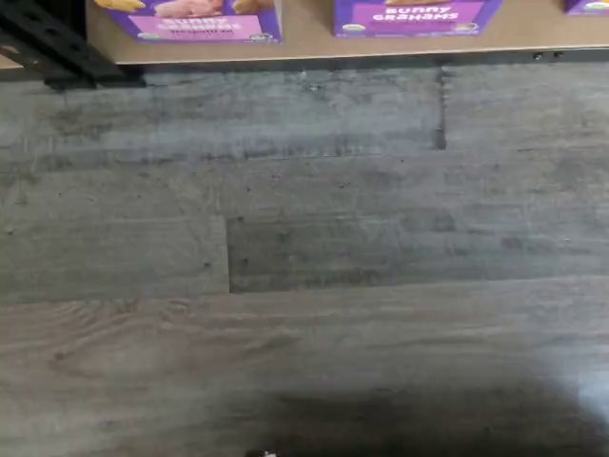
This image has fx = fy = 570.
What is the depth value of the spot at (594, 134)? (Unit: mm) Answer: 612 mm
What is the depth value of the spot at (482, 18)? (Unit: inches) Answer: 19.7 in
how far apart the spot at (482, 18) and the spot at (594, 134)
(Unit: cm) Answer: 20.5 cm
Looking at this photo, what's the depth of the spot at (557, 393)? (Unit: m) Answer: 0.610 m
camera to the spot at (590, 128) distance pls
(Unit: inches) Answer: 24.1 in
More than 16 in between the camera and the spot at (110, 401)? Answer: Yes
